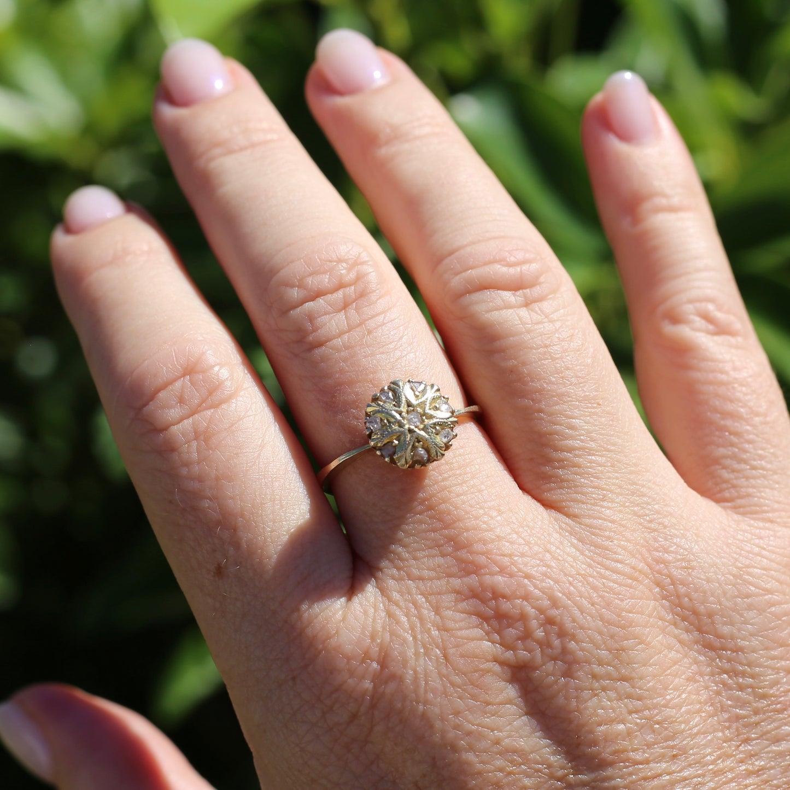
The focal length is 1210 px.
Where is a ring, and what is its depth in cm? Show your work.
Pixel: (404, 427)
Endpoints: (317, 475), (479, 407)
Apparent size = √((479 - 317)² + (475 - 407)²) = 176 px
True size ≈ 1.9 cm
Depth = focal length · true size / apparent size = 1210 · 1.9 / 176 = 13.1 cm
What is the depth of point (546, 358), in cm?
13.9
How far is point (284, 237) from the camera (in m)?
0.141
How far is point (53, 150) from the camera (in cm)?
18.5
